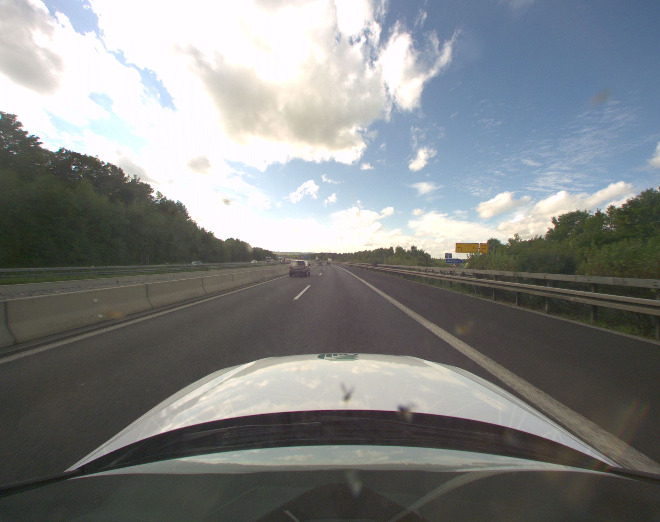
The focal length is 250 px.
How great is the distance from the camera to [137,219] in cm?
4820

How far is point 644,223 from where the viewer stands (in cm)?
3200

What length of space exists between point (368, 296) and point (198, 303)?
6.75 m

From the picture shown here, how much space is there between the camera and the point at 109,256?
43787mm

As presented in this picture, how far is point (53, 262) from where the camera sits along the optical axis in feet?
115

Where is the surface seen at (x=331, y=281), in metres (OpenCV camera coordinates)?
(-0.24, 1.67, 19.42)

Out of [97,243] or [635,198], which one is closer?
[635,198]

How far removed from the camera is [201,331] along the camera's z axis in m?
5.59

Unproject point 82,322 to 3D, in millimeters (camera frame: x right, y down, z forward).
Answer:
(-6183, 1521, 6044)

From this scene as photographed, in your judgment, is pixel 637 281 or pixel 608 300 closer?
pixel 637 281

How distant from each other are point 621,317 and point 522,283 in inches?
108

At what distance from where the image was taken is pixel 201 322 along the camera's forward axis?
642cm

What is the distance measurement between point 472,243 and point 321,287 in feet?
200

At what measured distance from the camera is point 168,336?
517 cm

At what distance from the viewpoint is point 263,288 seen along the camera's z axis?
1469 cm

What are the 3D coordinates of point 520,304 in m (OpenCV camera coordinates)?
(7.00, 1.66, 9.31)

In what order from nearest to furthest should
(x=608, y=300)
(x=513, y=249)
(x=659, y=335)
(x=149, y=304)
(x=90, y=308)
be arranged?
(x=659, y=335) → (x=608, y=300) → (x=90, y=308) → (x=149, y=304) → (x=513, y=249)

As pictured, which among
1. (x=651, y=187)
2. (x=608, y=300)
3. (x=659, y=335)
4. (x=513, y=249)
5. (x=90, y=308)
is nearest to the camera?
(x=659, y=335)

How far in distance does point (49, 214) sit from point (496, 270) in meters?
51.5

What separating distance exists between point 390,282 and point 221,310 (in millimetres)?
12278

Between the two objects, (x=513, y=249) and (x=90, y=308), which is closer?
(x=90, y=308)

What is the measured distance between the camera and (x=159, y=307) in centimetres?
857

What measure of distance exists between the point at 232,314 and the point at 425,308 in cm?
596
